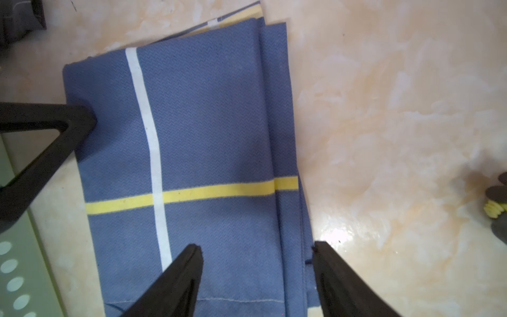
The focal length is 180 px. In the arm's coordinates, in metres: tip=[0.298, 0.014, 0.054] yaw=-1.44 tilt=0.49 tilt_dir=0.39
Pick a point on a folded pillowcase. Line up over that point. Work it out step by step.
Folded pillowcase: pixel (208, 136)
Going straight down, the gripper lands at: (260, 233)
Offset right in the picture ≈ -0.039 m
Offset up in the picture ≈ 0.065 m
Picture right, in the arm's axes = (cos(yaw), sin(yaw)) = (cos(-1.44), sin(-1.44)) = (0.130, -0.991)
Picture up, in the arm's axes = (-sin(yaw), cos(yaw)) = (0.991, 0.130)
Move = offset right × picture right + offset up × picture up = -0.039 × (0.130, -0.991) + 0.065 × (0.991, 0.130) = (0.059, 0.047) m
New position = tip + move = (0.298, 0.014) + (0.059, 0.047) = (0.357, 0.061) m
Length of the move = √(0.059² + 0.047²) = 0.075 m
Lined up before the move (within 0.02 m)? 0.075 ≥ 0.02, so no
